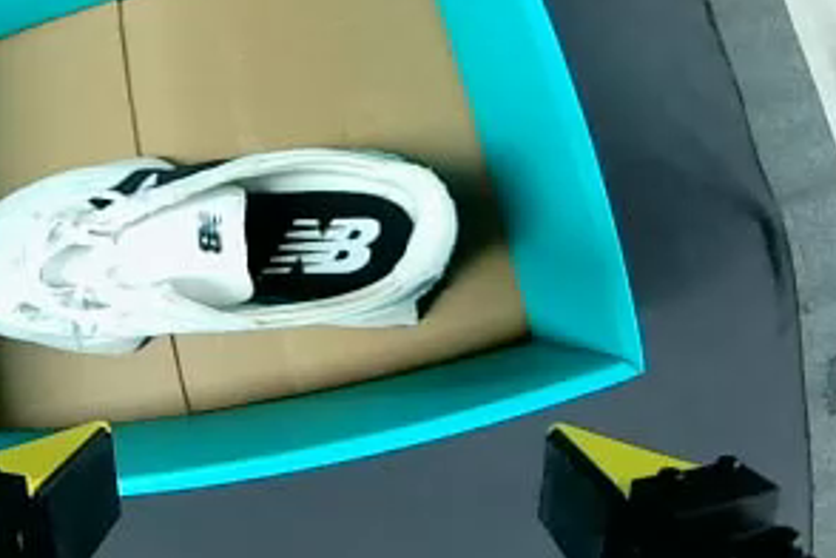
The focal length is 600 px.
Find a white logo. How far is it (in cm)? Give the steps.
Pixel: (334, 249)
Edges: (280, 246), (371, 246)
Size in the image = 371 - 280 = 91 px
True size ~ 4.7 cm
Distance = focal length * true size / size in the image = 600 * 4.7 / 91 = 31.0 cm
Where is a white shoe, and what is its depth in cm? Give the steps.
Pixel: (100, 257)
Edges: (195, 165), (212, 332)
Size in the image = sqrt((212 - 195)**2 + (332 - 165)**2) = 168 px
True size ~ 7.6 cm
Distance = focal length * true size / size in the image = 600 * 7.6 / 168 = 27.1 cm
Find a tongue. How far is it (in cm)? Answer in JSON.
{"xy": [189, 249], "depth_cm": 26.3}
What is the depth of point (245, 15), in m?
0.374
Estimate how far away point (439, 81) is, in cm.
36.6
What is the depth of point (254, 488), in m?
0.342
